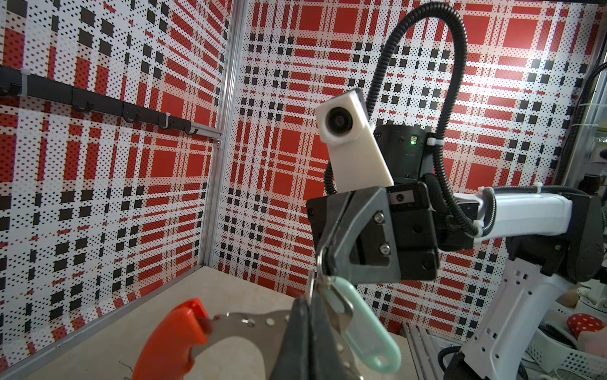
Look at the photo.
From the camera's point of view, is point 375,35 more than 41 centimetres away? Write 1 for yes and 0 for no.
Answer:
1
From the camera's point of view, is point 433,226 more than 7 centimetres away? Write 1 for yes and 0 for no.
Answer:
1
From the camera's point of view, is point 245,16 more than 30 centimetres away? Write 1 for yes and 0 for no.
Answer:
1
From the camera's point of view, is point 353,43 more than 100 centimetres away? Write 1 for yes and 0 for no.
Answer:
0
